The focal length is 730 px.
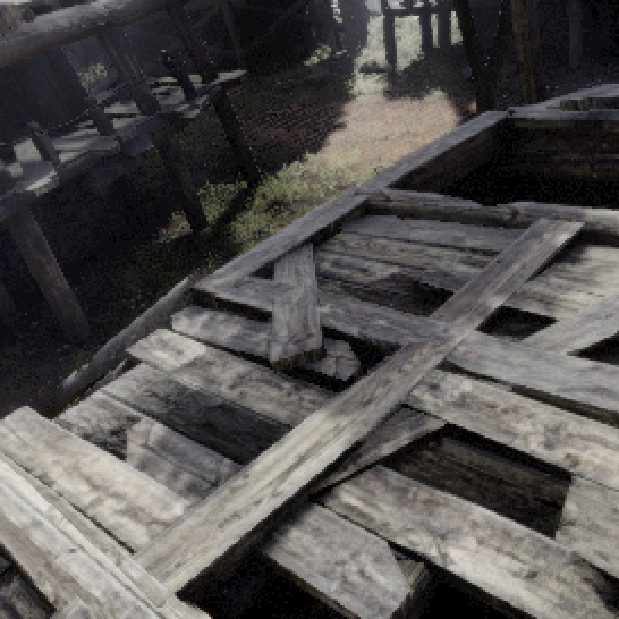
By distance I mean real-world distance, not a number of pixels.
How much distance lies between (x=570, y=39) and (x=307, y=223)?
57.9 feet

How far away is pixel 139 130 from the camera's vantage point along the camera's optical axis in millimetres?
14709

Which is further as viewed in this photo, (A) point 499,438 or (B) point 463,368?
(B) point 463,368

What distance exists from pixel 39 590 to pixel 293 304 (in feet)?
8.87

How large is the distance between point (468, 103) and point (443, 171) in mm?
13842

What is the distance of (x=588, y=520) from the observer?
3.32 meters

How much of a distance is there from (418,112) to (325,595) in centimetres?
1927

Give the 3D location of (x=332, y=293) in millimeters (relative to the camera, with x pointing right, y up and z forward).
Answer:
(202, 141, 5848)

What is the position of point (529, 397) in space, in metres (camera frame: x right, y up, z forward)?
(1.31, -0.51, 4.20)

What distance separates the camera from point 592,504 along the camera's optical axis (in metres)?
3.39

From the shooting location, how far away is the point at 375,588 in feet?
11.1

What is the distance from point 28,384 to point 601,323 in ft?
33.2

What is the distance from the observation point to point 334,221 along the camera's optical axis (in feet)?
23.7

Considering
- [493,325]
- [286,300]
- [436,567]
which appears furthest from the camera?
[286,300]

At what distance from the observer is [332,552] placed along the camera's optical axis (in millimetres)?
3647

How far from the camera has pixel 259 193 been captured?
17.2m

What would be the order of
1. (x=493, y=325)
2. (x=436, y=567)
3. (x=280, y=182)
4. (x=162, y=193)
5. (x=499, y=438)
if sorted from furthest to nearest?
(x=162, y=193)
(x=280, y=182)
(x=493, y=325)
(x=499, y=438)
(x=436, y=567)

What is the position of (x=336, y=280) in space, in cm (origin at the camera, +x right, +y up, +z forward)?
(26, 27, 631)

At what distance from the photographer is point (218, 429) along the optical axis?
4.89m

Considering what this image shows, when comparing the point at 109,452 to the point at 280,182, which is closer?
the point at 109,452

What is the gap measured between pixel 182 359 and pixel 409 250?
218 cm

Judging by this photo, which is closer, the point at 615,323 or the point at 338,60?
the point at 615,323

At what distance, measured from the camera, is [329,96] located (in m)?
24.8
